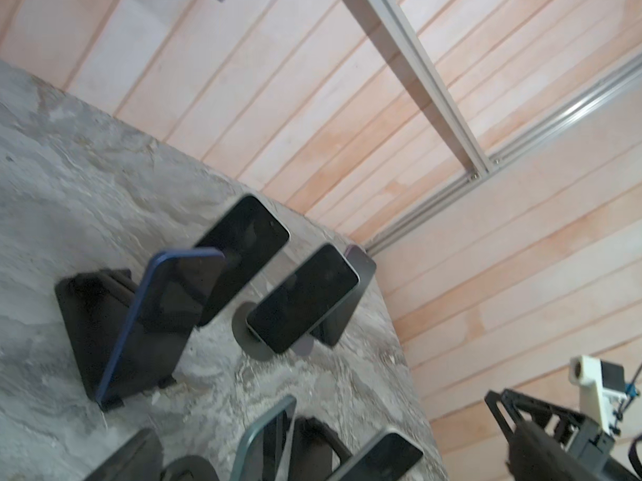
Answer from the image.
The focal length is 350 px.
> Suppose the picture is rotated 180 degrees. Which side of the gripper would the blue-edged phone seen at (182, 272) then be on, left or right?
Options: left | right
right
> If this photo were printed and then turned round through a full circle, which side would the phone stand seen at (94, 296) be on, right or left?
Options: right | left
left
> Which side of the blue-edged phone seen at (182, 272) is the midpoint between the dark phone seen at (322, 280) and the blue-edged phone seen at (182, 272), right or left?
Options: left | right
right
